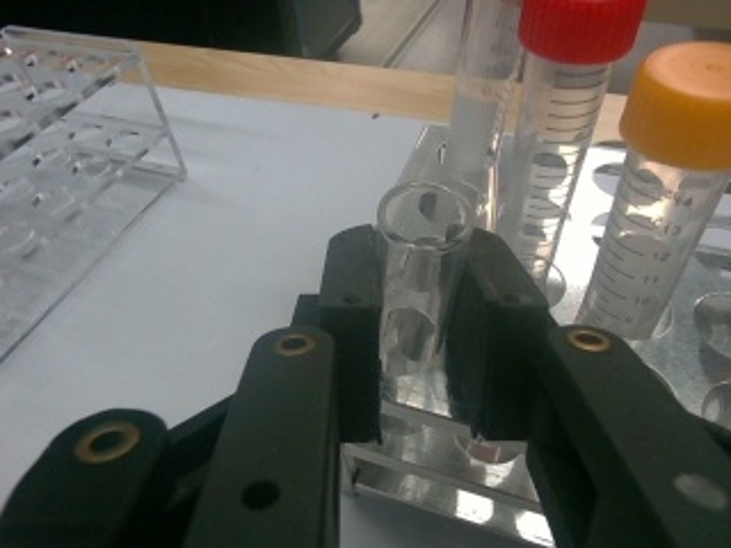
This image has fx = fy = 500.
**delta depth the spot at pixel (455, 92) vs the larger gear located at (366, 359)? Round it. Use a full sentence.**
I can't find the larger gear in this picture.

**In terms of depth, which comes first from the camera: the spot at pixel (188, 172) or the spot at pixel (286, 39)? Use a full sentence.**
Between the spot at pixel (188, 172) and the spot at pixel (286, 39), the one that comes first in depth is the spot at pixel (188, 172).

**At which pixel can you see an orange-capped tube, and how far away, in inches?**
(707, 103), 3 in

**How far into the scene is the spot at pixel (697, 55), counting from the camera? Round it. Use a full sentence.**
The camera sees the spot at pixel (697, 55) at a depth of 3 in.

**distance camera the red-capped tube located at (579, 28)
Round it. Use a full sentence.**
The image puts the red-capped tube located at (579, 28) at a depth of 3 in.

